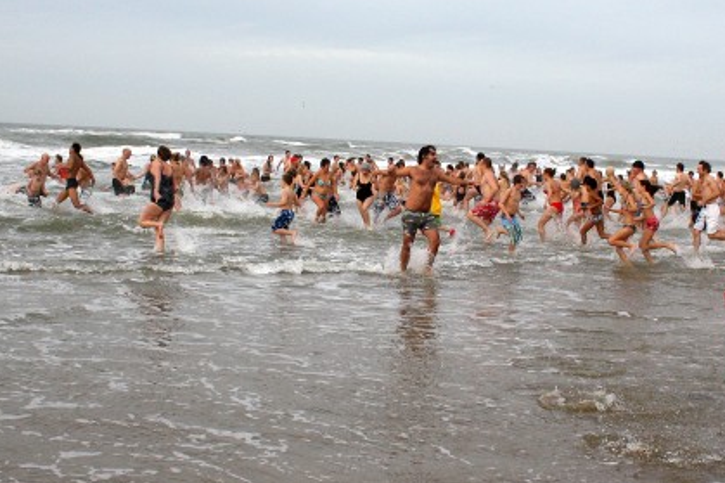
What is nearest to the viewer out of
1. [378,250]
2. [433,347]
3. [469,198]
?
[433,347]

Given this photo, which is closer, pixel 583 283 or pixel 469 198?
pixel 583 283

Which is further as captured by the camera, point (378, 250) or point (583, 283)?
point (378, 250)

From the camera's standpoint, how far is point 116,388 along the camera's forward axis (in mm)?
6226

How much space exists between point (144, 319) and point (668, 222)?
72.5 ft

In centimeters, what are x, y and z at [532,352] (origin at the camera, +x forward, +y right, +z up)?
(780, 138, -90)

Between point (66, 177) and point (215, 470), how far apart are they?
1709 centimetres

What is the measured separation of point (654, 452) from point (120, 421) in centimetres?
291

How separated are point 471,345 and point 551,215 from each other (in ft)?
39.3

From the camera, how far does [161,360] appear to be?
23.2ft

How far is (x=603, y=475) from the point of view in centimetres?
471

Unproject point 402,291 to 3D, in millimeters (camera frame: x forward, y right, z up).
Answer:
(11269, 472, -582)

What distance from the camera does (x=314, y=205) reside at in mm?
23248

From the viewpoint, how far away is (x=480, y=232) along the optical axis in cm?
2183

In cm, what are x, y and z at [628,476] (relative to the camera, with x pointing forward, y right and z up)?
(469, 130, -115)

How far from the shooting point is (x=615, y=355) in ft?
25.3

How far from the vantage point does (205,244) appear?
16.4 m

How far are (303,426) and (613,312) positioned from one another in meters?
5.61

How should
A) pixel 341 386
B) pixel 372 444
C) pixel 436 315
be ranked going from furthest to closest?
pixel 436 315 > pixel 341 386 > pixel 372 444

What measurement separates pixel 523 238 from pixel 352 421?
15336 millimetres

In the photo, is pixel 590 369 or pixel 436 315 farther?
pixel 436 315

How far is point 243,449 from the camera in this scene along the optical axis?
16.5 ft

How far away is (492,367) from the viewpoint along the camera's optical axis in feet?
23.4
